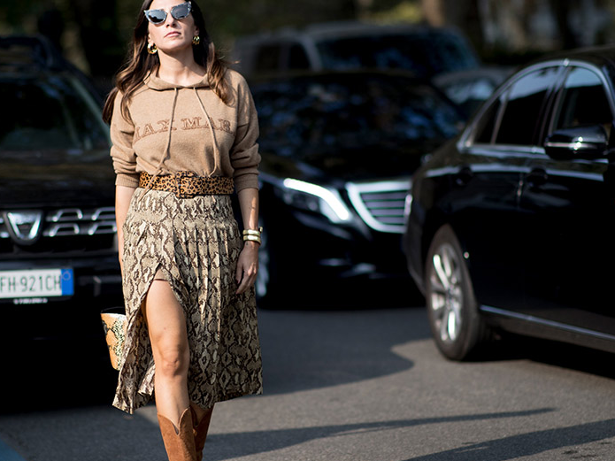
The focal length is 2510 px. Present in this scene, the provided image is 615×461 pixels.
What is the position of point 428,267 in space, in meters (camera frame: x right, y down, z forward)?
(0.72, 0.22, 14.99)

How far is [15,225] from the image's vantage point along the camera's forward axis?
12049mm

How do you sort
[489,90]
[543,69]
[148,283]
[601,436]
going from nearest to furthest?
[148,283] < [601,436] < [543,69] < [489,90]

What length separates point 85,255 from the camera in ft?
40.1

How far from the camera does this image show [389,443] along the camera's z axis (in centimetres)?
1088

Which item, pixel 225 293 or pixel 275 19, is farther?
pixel 275 19

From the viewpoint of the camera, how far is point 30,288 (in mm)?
11978

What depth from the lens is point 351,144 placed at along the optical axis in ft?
63.9

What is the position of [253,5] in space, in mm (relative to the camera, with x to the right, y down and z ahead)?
(-1452, -6045, 67675)

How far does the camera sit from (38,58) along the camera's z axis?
15.6 m

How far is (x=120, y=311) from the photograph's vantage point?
12.0m

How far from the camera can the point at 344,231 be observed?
17999 mm

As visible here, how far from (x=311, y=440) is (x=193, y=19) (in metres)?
2.81

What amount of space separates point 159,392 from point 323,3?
130ft

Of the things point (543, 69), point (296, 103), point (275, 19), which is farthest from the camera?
point (275, 19)

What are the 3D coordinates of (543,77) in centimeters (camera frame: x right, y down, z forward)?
(128, -83, 1362)

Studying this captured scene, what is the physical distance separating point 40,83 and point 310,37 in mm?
15164

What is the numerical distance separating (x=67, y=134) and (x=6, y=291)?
8.69 feet

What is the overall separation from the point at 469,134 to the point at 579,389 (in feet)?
8.30

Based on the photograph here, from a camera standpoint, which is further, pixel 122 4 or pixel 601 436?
pixel 122 4

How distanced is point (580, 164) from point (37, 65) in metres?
4.32

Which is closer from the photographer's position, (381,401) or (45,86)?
(381,401)

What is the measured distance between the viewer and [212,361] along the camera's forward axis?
890 centimetres
